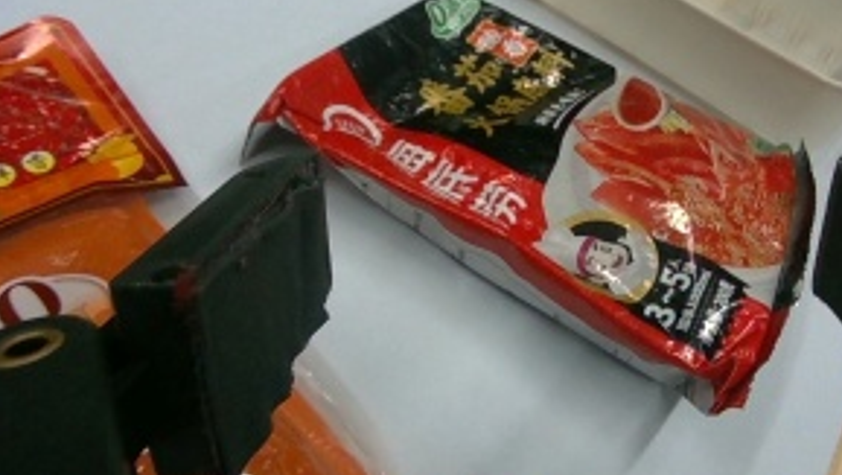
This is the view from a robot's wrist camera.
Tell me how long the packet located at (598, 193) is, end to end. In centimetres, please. 19.5
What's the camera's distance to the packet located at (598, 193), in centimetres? 23.0
